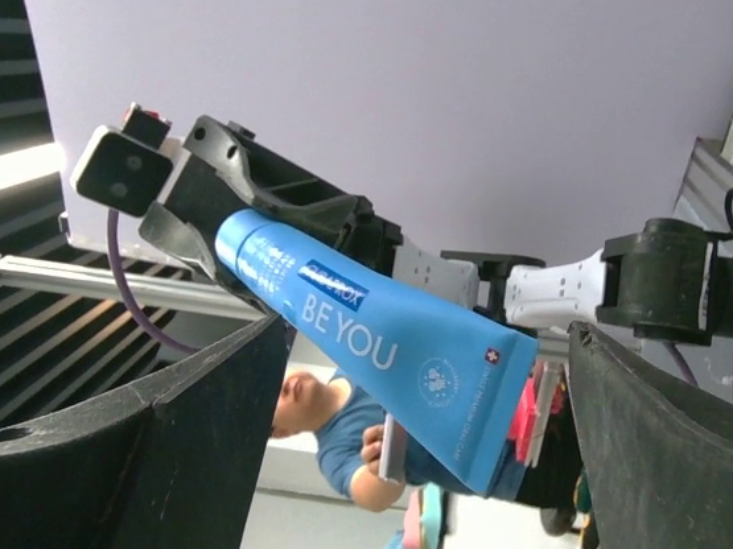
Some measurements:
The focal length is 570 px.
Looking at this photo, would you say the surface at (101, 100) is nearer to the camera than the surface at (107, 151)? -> No.
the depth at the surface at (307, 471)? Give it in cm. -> Around 337.9 cm.
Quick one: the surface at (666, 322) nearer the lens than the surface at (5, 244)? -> Yes.
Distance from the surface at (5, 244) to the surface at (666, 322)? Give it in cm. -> Around 277.6 cm.
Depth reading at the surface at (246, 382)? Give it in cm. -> Around 12.4 cm.
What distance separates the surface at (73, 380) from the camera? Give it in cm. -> Around 311.9 cm.
